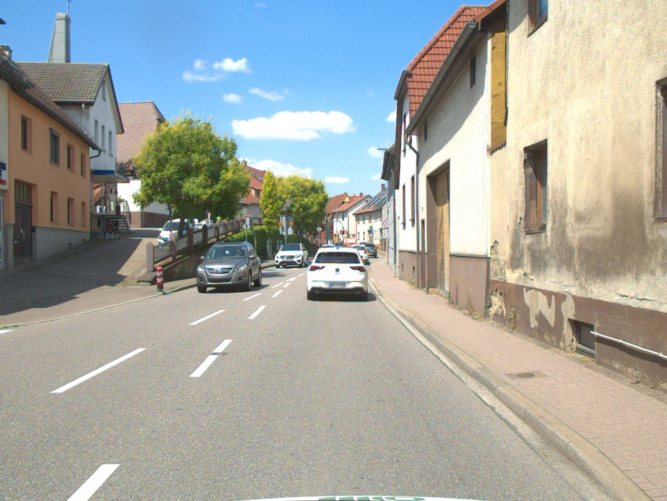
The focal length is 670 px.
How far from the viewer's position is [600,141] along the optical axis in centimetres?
750

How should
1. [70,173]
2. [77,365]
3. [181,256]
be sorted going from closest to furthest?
[77,365], [181,256], [70,173]

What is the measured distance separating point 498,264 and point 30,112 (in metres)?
22.3

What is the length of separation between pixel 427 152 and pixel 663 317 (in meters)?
14.5

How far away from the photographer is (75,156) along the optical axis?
116 feet

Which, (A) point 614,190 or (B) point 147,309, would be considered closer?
(A) point 614,190

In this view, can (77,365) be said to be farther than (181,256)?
No

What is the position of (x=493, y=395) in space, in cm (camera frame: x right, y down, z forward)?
(168, 145, 707)

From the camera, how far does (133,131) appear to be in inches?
2300

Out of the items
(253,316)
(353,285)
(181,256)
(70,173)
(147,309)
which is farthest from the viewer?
(70,173)

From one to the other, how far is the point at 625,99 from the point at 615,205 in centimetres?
105

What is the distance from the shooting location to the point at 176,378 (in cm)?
790

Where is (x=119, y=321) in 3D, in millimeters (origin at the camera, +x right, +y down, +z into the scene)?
(-4457, 1414, 14043)

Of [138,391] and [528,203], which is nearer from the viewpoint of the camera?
[138,391]

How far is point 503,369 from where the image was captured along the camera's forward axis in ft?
25.7

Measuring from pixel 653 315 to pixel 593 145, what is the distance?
2188mm

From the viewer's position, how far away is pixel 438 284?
20.4m

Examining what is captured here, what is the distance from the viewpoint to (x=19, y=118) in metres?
25.9

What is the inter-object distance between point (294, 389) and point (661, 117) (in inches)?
175

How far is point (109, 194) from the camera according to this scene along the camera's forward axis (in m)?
45.2

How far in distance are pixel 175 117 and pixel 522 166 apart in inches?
1044

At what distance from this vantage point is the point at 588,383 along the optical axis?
22.2ft

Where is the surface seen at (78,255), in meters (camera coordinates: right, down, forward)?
(-12.17, 0.21, 32.19)
